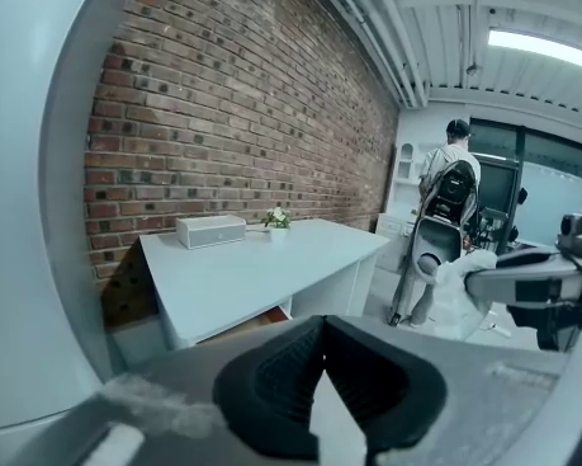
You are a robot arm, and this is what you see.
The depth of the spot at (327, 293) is 110.0 centimetres.
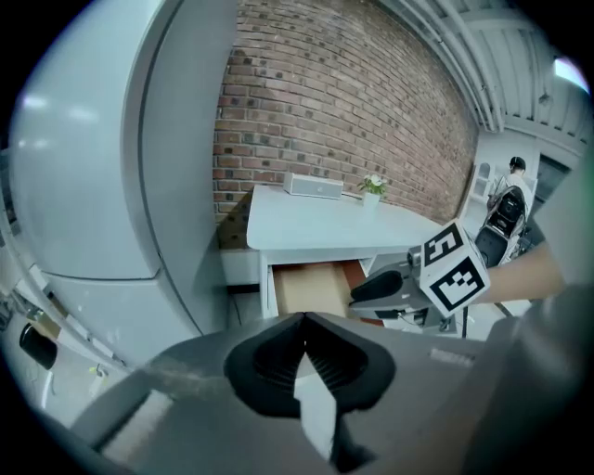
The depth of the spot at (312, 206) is 44.0 centimetres.
